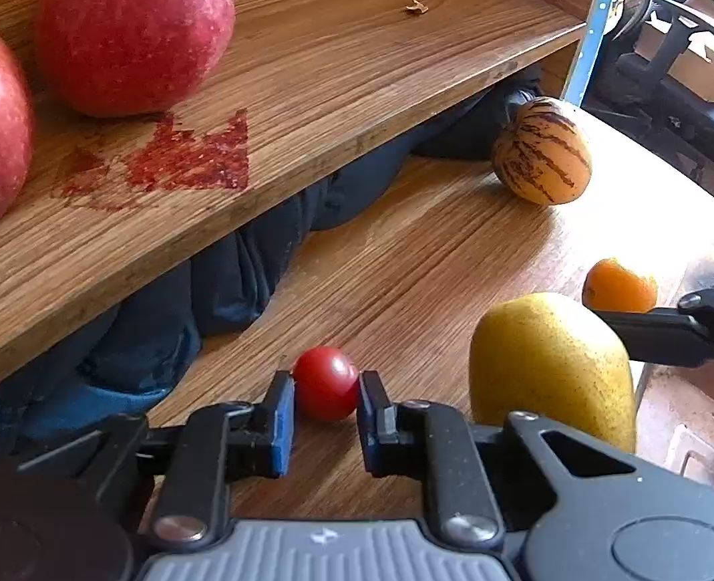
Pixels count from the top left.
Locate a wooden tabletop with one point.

[422, 256]

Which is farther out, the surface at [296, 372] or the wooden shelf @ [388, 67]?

The wooden shelf @ [388, 67]

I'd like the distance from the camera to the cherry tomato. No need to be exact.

161 millimetres

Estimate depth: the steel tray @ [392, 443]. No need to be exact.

Not found

